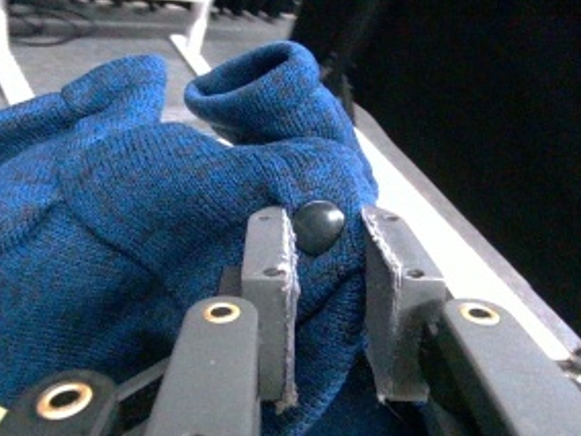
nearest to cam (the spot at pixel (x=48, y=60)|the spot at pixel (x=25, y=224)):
the spot at pixel (x=25, y=224)
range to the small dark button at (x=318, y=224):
10.1 cm
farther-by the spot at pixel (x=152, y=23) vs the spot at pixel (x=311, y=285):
196.3 cm
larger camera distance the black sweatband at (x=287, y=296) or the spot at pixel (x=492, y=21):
black sweatband not visible
